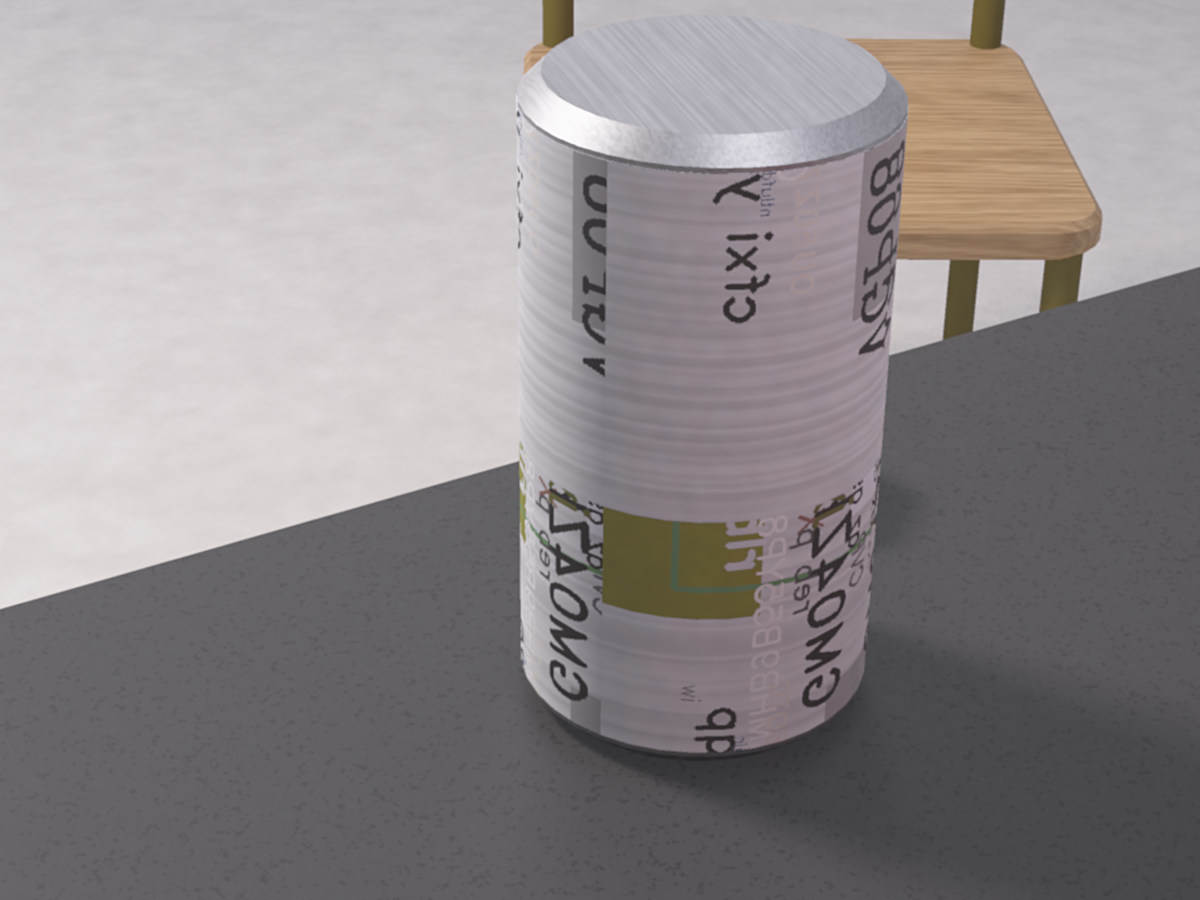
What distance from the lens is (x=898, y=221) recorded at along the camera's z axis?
0.39 m

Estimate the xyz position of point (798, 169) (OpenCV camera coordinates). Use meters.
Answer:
(0.031, -0.044, 0.365)

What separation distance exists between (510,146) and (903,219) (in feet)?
4.62

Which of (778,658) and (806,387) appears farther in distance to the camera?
(778,658)

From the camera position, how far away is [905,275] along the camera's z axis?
2.73 m

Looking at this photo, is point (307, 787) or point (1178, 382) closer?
point (307, 787)

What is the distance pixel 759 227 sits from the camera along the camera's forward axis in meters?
0.37

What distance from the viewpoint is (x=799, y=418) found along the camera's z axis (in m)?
0.39

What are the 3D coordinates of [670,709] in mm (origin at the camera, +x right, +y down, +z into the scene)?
(13, 46, 414)

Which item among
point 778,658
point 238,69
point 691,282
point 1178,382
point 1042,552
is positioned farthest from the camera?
point 238,69

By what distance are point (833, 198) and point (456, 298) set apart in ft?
7.55

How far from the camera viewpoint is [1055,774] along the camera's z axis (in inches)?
16.58

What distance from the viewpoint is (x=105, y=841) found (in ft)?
1.32

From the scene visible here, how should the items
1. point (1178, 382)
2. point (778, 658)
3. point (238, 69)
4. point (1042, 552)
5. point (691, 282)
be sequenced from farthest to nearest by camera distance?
point (238, 69) → point (1178, 382) → point (1042, 552) → point (778, 658) → point (691, 282)

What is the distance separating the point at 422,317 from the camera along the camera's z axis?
2.61 metres

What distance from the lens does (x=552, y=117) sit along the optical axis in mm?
376

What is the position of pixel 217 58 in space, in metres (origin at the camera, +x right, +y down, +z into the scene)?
(-0.553, -0.566, 3.351)

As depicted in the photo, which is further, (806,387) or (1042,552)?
(1042,552)

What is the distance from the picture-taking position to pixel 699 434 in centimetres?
38.6

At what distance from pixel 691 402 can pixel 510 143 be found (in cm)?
272.5

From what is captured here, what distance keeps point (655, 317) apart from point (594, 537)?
46 mm

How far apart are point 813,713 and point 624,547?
0.170 feet

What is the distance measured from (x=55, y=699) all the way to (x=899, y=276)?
7.685ft
